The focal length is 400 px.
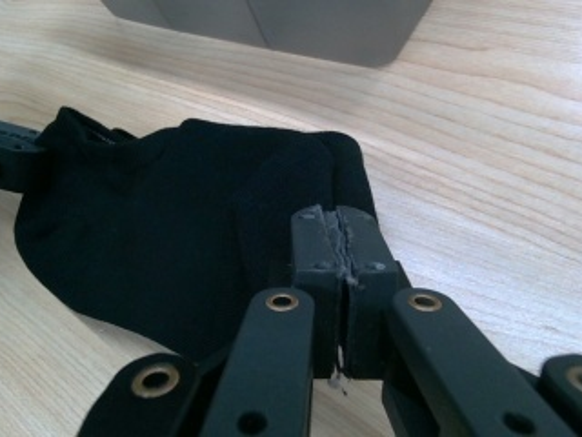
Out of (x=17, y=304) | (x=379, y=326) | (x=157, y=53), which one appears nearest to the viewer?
(x=379, y=326)

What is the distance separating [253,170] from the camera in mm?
162

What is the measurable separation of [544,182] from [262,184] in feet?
0.345

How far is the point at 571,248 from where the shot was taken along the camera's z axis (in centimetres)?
13.2

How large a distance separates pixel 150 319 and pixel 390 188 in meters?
0.110

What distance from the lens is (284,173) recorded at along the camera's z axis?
5.84 inches

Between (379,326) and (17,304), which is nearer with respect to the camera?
(379,326)

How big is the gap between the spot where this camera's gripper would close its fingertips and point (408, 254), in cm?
4.9

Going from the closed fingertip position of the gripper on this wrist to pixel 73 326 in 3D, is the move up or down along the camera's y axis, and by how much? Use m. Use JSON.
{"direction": "down", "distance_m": 0.039}

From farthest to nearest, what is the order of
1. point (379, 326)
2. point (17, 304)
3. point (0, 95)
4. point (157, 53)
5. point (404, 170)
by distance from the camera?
point (0, 95)
point (157, 53)
point (17, 304)
point (404, 170)
point (379, 326)

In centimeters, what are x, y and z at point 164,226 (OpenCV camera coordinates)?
(-5.2, 0.3, 16.5)

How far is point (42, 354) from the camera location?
0.568 ft

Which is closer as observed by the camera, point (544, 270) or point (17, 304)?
point (544, 270)

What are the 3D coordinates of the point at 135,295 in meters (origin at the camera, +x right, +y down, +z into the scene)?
(-0.064, 0.032, 0.163)

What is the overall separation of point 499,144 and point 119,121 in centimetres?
19.8

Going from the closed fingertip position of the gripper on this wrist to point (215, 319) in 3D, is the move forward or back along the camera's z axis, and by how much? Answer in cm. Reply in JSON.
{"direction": "forward", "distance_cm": 2.9}

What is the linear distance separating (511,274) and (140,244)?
0.469ft

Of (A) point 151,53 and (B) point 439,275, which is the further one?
(A) point 151,53

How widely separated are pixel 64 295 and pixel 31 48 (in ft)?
0.719

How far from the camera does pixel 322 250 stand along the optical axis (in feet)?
0.279

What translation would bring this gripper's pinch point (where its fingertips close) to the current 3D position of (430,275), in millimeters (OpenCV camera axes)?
(40, 12, 29)

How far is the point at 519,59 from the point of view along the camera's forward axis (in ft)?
0.560

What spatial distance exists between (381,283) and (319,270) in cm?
1.2

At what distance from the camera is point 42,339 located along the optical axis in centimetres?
17.6

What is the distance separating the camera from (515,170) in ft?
0.491

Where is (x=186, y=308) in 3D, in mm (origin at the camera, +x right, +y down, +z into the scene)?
(-39, 34, 148)

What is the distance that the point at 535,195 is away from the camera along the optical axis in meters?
0.143
